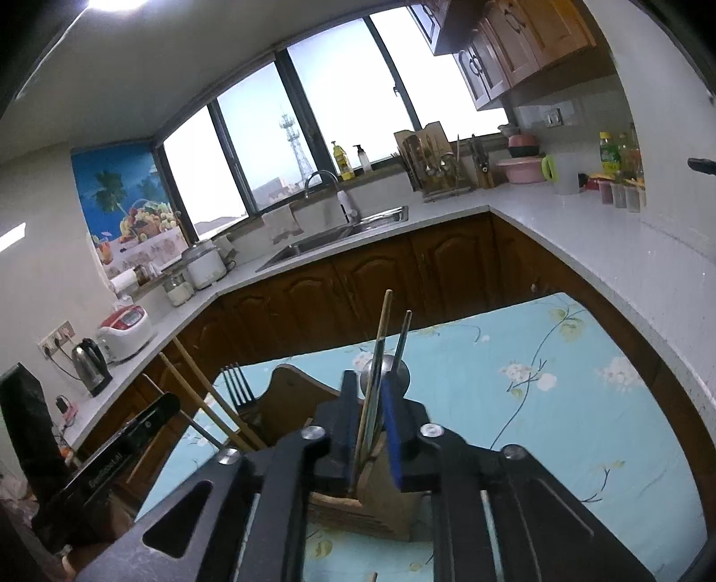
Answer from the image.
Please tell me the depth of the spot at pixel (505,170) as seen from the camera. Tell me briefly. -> Somewhere near 120 centimetres.
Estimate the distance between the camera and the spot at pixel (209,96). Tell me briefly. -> Looks like 141 centimetres.
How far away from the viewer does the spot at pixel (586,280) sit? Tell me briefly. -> Maybe 38 centimetres.
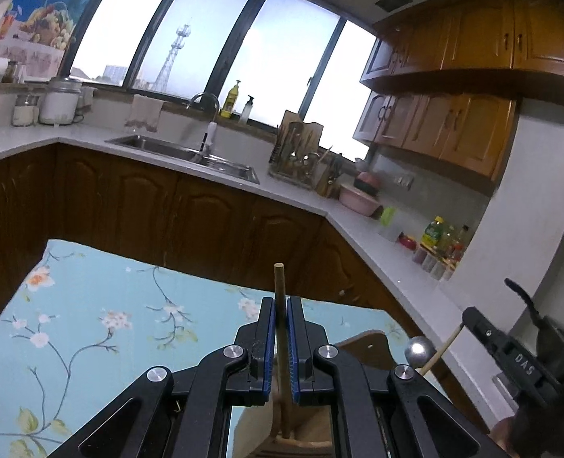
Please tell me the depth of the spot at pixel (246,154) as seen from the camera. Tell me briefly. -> Somewhere near 156 centimetres.
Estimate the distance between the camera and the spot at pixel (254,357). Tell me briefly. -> Looks like 8 centimetres.
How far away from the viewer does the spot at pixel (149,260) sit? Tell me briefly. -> Maybe 114 centimetres.
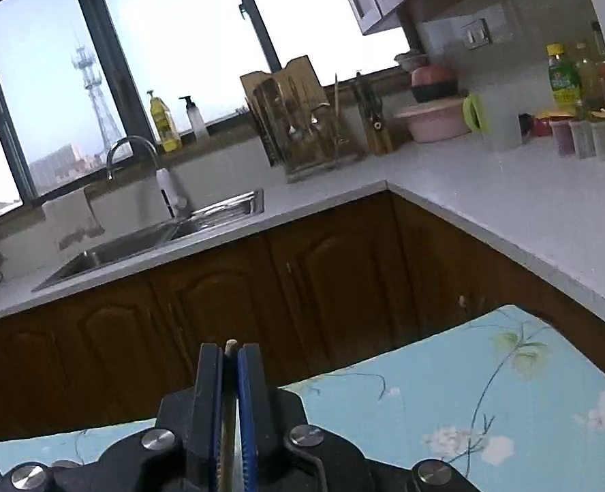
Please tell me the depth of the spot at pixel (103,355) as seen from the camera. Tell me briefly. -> Somewhere near 118 centimetres.
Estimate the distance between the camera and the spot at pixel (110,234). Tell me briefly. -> Looks like 163 centimetres.
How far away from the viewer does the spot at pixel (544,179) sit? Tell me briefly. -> Maybe 70 centimetres.
